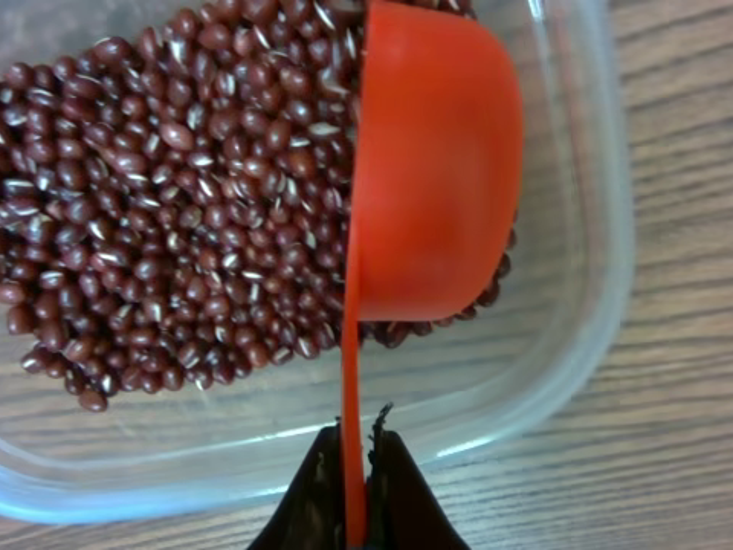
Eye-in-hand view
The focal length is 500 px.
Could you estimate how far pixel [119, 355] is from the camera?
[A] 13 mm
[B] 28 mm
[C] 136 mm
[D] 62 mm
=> C
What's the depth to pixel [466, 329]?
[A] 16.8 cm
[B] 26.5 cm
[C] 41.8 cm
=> A
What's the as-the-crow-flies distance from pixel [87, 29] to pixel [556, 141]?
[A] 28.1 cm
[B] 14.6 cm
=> B
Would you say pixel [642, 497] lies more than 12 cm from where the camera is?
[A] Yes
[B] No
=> A
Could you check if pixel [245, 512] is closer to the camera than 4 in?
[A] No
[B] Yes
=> A
